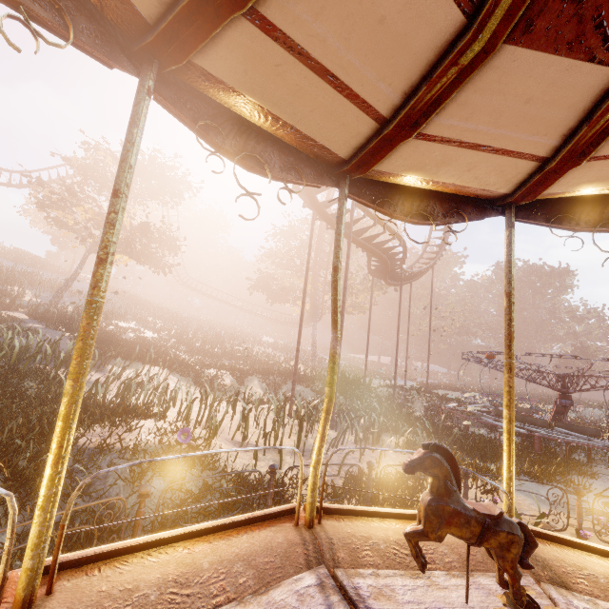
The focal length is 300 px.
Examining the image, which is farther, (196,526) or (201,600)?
(196,526)

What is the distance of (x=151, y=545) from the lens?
2.17 meters

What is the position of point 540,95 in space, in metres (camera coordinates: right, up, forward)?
(1.60, 1.42, 2.07)

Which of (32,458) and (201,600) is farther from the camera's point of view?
(32,458)

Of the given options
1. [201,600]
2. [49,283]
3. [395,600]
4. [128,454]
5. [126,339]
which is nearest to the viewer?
[201,600]

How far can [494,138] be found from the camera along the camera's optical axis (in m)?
2.43

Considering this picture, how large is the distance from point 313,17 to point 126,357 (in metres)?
17.7

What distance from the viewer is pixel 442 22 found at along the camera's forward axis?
1.72 m

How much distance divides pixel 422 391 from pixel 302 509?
27.5 metres

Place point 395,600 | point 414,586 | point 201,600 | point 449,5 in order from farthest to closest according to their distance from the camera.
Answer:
1. point 414,586
2. point 395,600
3. point 201,600
4. point 449,5

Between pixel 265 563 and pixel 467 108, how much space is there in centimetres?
362

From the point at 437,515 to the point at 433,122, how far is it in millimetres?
2882

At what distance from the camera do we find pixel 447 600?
212 cm

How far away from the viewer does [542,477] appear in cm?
948

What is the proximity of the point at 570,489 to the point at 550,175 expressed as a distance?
10394 mm

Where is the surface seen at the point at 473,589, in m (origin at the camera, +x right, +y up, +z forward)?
(1.25, -2.11, 2.25)

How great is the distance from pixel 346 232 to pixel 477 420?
430 inches

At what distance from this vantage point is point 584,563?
2.63 meters

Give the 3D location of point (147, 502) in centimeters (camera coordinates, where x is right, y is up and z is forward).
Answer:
(-281, -356, 547)

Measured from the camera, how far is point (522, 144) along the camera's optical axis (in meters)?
2.46

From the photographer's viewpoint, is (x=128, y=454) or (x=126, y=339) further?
(x=126, y=339)

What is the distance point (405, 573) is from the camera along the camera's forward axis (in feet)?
7.70

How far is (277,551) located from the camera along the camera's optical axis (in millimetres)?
2320
